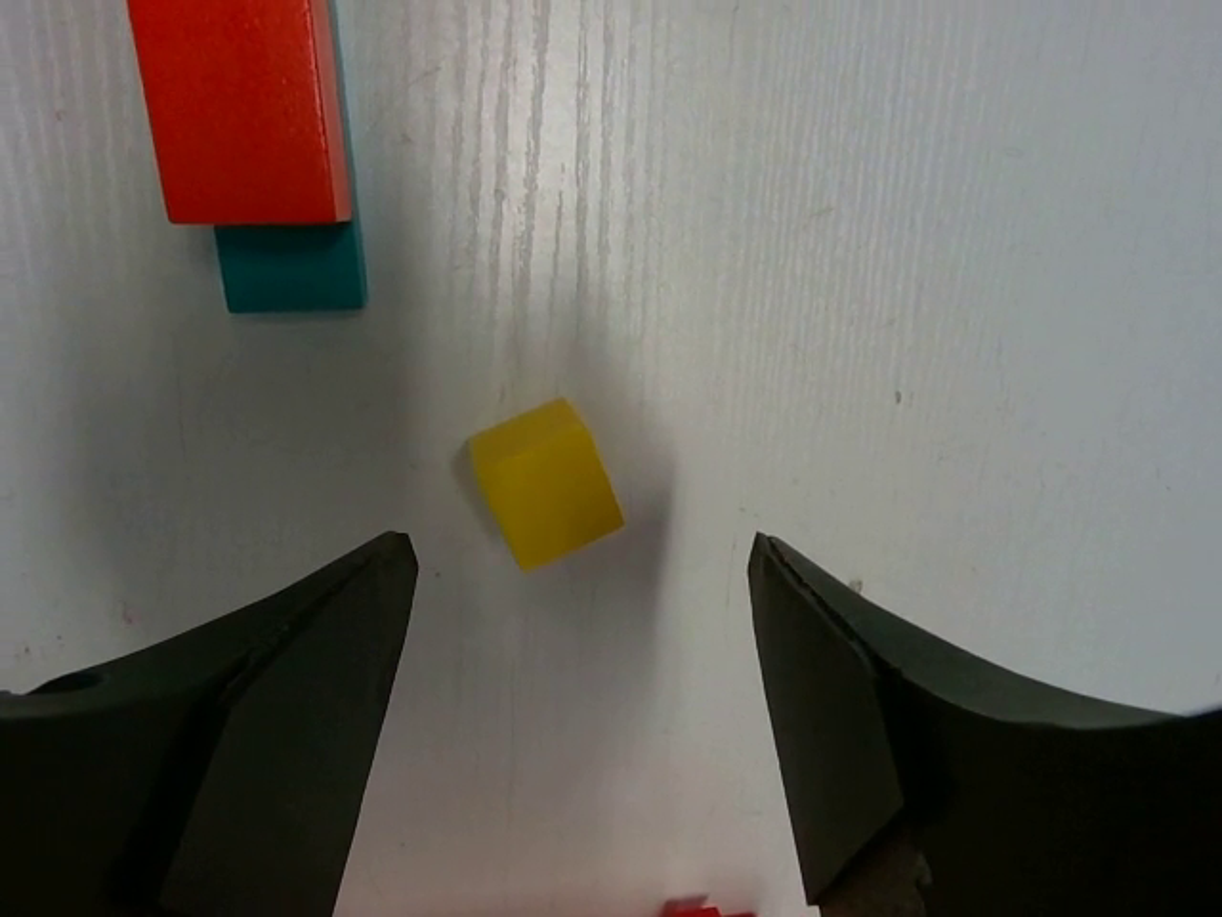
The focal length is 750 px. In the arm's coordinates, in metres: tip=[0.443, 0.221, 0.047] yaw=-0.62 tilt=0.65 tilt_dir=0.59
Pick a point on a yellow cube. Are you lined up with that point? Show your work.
Yellow cube: pixel (541, 476)
Going straight down, the gripper lands at: (570, 537)
Error right in the image ≈ -0.006 m
Error up in the image ≈ 0.014 m
Image right, in the arm's axes = (cos(yaw), sin(yaw)) = (cos(-0.62), sin(-0.62)) = (0.814, -0.581)
Image up, in the arm's axes = (-sin(yaw), cos(yaw)) = (0.581, 0.814)
Move = error right × image right + error up × image up = -0.006 × (0.814, -0.581) + 0.014 × (0.581, 0.814) = (0.003, 0.015) m
Target = tip + move = (0.443, 0.221) + (0.003, 0.015) = (0.446, 0.236) m
Length of the move = √(0.003² + 0.015²) = 0.015 m
Lined up (within 0.02 m)? 0.015 < 0.02, so yes
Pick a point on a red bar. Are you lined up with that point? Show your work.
Red bar: pixel (235, 71)
Going straight down, the gripper lands at: (570, 537)
Error right in the image ≈ -0.052 m
Error up in the image ≈ 0.083 m
Image right, in the arm's axes = (cos(yaw), sin(yaw)) = (cos(-0.62), sin(-0.62)) = (0.814, -0.581)
Image up, in the arm's axes = (-sin(yaw), cos(yaw)) = (0.581, 0.814)
Move = error right × image right + error up × image up = -0.052 × (0.814, -0.581) + 0.083 × (0.581, 0.814) = (0.006, 0.098) m
Target = tip + move = (0.443, 0.221) + (0.006, 0.098) = (0.449, 0.319) m
Length of the move = √(0.006² + 0.098²) = 0.098 m
Lined up (within 0.02 m)? 0.098 ≥ 0.02, so no
